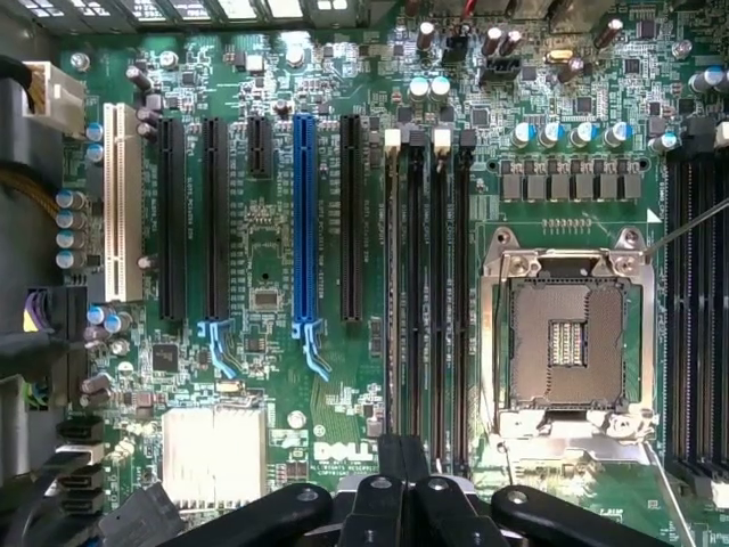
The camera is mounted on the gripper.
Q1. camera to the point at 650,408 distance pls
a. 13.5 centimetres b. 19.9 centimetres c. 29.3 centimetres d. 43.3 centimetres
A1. b

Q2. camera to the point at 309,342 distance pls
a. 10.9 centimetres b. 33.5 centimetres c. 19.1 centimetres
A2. c

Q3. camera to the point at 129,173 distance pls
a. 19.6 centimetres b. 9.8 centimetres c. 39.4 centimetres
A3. a

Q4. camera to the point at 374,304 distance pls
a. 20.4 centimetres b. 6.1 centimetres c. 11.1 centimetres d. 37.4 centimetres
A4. a

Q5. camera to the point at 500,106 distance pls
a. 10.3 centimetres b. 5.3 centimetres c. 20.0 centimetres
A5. c

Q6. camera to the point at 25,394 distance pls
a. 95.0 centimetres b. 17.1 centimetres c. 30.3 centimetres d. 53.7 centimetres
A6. b

